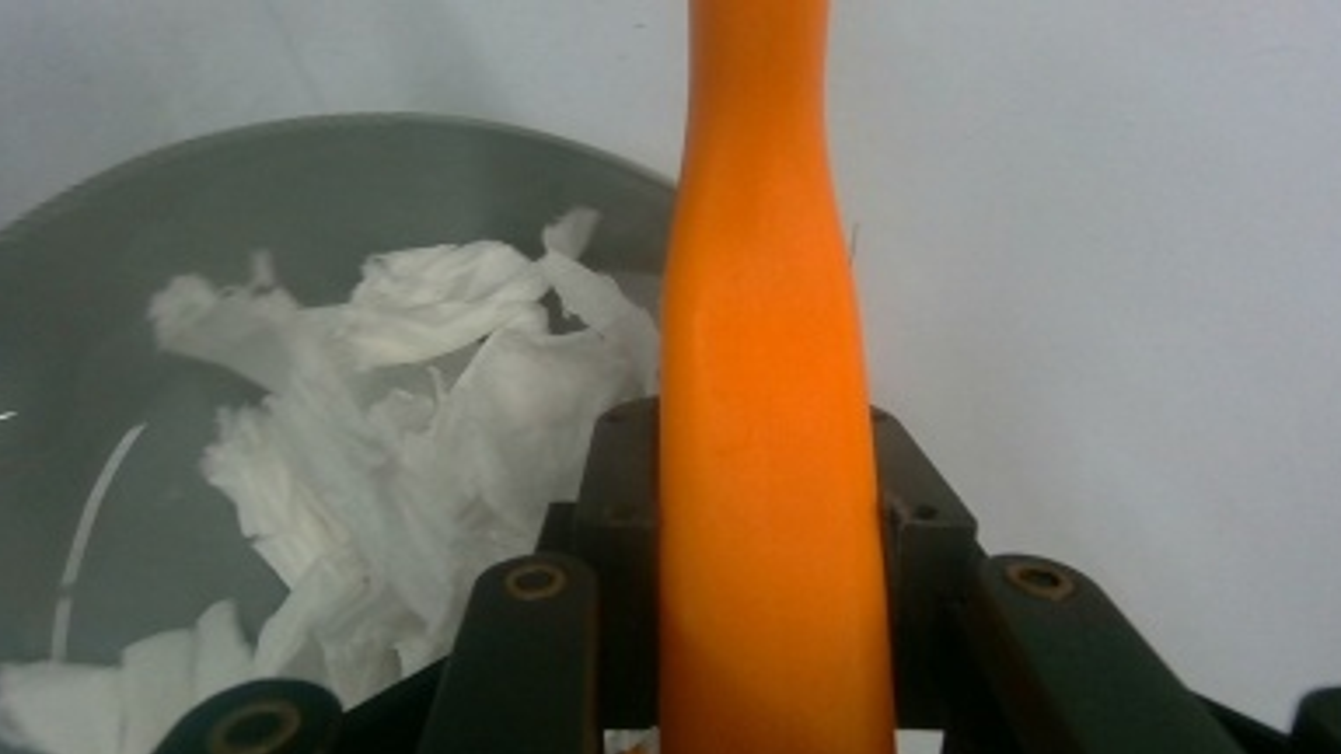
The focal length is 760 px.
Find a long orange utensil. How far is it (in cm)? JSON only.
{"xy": [763, 399], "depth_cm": 8.1}
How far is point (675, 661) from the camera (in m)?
0.075
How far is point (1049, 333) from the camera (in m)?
0.166
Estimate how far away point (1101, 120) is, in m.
0.187
